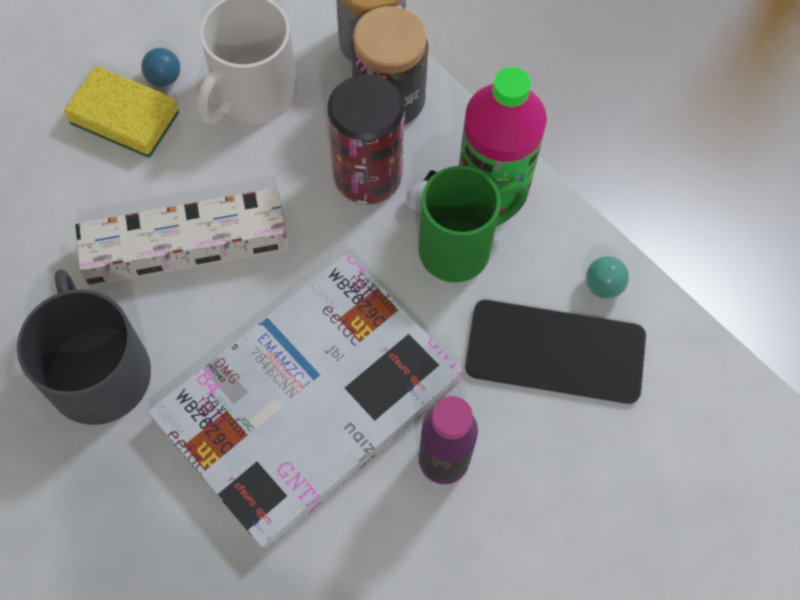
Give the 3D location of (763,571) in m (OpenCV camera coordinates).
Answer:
(0.300, 0.224, 0.891)

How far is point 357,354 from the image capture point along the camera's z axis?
0.933 meters

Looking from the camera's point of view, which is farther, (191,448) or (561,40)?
(561,40)

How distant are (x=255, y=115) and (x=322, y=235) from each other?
0.139m

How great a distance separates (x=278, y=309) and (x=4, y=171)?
1.018 ft

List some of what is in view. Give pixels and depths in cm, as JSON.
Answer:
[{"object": "sponge", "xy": [122, 111], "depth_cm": 102.7}, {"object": "book", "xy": [305, 399], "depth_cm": 91.7}]

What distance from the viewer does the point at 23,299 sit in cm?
97.7

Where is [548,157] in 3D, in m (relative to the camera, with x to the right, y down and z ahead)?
(0.285, -0.274, 2.078)

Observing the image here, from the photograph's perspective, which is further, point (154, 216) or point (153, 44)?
point (153, 44)

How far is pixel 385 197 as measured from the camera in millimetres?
1013

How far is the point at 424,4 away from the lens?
2216mm

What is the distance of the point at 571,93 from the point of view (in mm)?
2136

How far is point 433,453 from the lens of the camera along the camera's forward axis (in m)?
0.840

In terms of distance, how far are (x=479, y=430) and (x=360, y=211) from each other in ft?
0.779

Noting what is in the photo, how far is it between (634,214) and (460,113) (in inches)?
41.09

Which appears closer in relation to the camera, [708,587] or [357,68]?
[708,587]

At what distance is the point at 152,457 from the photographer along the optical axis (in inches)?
36.29

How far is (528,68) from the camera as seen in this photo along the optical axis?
2.158m
